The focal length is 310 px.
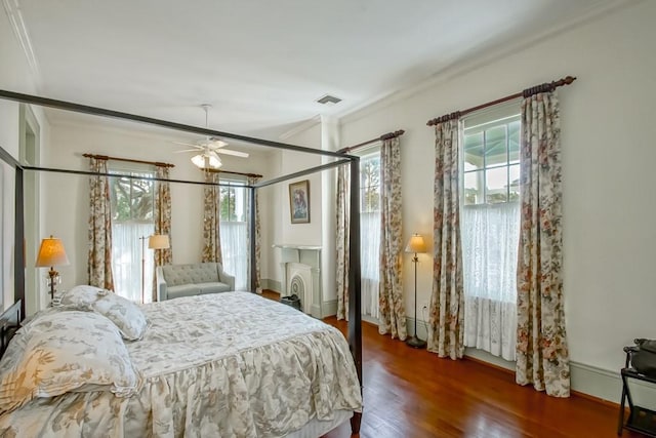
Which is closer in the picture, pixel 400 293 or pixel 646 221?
pixel 646 221

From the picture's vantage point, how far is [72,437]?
1202mm

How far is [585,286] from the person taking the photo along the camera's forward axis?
252 cm

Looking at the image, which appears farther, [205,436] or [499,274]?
[499,274]

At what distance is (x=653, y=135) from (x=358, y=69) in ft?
8.22

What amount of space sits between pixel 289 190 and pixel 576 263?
4.20m

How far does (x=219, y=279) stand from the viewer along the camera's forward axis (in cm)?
552

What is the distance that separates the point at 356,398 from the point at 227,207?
4.96 m

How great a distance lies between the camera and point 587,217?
2.52 m

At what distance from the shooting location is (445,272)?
3328 millimetres

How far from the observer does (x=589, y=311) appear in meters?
2.50

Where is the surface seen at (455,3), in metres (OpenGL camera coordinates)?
(0.96, 1.62, -2.31)

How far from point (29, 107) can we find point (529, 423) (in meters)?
5.38

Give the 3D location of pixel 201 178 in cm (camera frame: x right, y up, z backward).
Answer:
(-245, 77, -594)

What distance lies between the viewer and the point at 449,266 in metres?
3.33

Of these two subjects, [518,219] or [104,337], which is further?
[518,219]

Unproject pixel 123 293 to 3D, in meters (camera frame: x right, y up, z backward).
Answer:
(-3.33, -1.22, -5.00)

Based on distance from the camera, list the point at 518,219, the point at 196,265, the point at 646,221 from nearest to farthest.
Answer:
the point at 646,221 < the point at 518,219 < the point at 196,265

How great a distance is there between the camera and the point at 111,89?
12.1ft

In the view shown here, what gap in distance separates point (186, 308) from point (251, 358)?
133cm

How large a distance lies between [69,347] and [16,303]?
1205 millimetres

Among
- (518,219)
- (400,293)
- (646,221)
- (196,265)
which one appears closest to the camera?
(646,221)

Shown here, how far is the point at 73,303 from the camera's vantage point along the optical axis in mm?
2016
